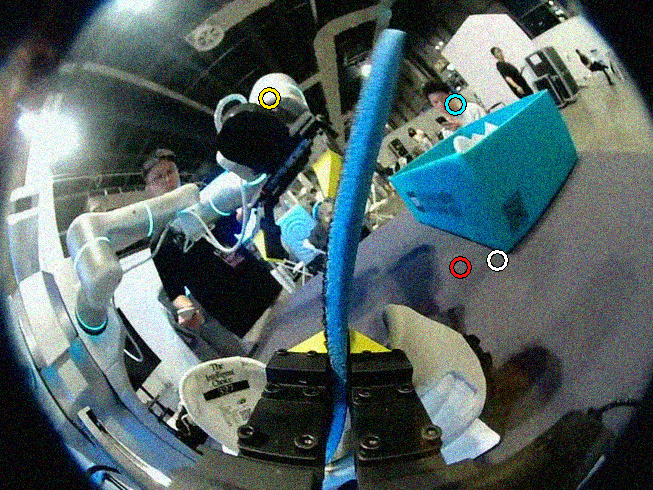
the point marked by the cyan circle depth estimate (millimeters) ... 1119
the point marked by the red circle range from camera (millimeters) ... 276
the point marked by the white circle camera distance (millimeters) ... 224
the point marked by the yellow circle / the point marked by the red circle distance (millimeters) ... 364
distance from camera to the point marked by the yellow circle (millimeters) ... 234
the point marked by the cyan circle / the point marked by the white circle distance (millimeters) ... 1529
